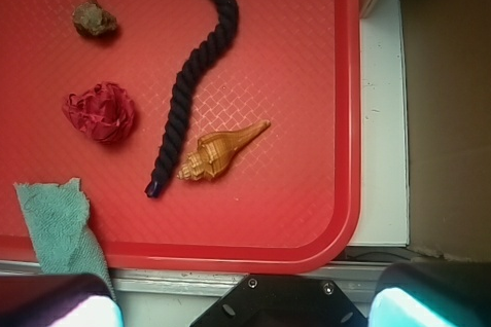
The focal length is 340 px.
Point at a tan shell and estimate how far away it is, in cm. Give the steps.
Position in the image: (216, 154)
Endpoints: (207, 133), (233, 159)
Size in pixels = sqrt((233 - 207)^2 + (159 - 133)^2) = 37 px
Physical size: about 2.9 cm
Distance from the camera = focal length * physical size / size in pixels = 340 * 2.9 / 37 = 26.6 cm
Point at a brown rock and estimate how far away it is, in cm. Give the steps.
Position in the image: (93, 16)
Endpoints: (78, 6), (105, 34)
Size in pixels = sqrt((105 - 78)^2 + (34 - 6)^2) = 39 px
Physical size: about 3.2 cm
Distance from the camera = focal length * physical size / size in pixels = 340 * 3.2 / 39 = 27.9 cm
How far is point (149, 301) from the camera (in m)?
0.284
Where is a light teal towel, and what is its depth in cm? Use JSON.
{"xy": [62, 225], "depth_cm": 27.6}
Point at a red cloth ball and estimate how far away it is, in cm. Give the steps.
Position in the image: (101, 113)
Endpoints: (78, 130), (128, 95)
Size in pixels = sqrt((128 - 78)^2 + (130 - 95)^2) = 61 px
Physical size: about 4.9 cm
Distance from the camera = focal length * physical size / size in pixels = 340 * 4.9 / 61 = 27.3 cm
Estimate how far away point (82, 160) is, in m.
0.292
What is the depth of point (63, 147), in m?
0.293
